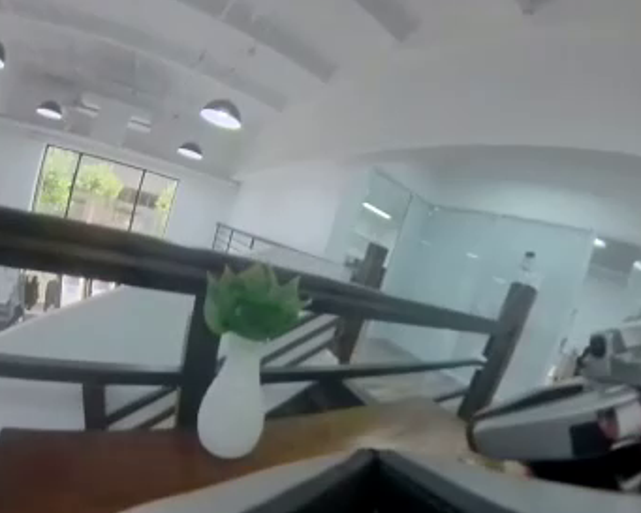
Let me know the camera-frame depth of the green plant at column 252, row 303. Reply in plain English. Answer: The camera sees the green plant at column 252, row 303 at a depth of 0.36 m.
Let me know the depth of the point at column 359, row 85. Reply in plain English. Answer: The camera sees the point at column 359, row 85 at a depth of 3.43 m.
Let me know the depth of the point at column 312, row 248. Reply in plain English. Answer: The camera sees the point at column 312, row 248 at a depth of 3.86 m.
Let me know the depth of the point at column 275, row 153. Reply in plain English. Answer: The camera sees the point at column 275, row 153 at a depth of 5.03 m.
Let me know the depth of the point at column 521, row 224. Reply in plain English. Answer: The camera sees the point at column 521, row 224 at a depth of 3.26 m.
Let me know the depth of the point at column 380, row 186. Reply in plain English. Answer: The camera sees the point at column 380, row 186 at a depth of 4.10 m.
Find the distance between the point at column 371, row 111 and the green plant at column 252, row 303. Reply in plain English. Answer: From the point at column 371, row 111 to the green plant at column 252, row 303 it is 3.25 m.
